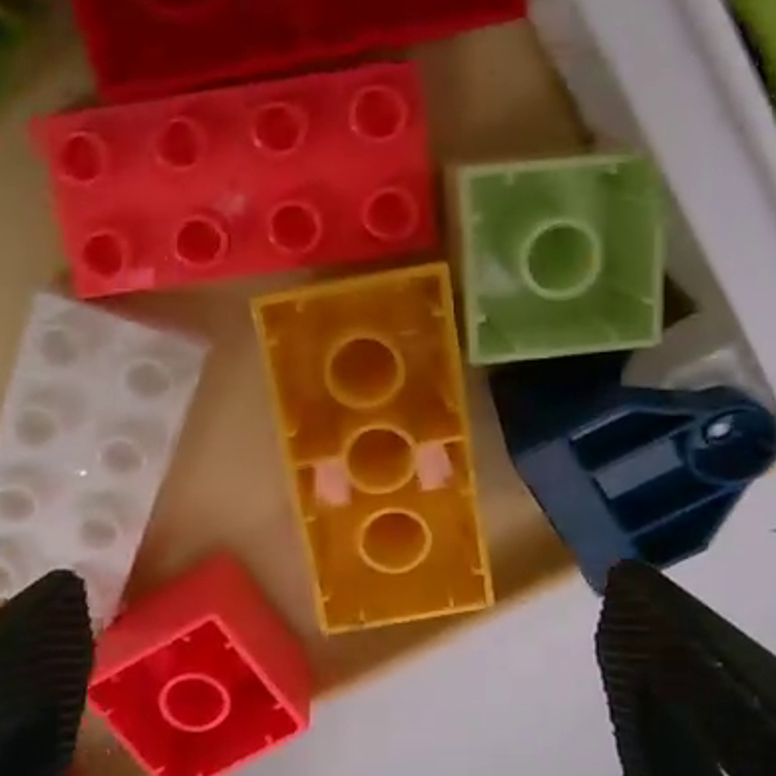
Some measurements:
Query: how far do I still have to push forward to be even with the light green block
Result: roughly 49 millimeters
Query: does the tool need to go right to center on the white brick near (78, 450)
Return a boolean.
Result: false
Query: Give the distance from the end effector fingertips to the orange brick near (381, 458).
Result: roughly 43 millimeters
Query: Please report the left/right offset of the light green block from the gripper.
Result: right by 35 millimeters
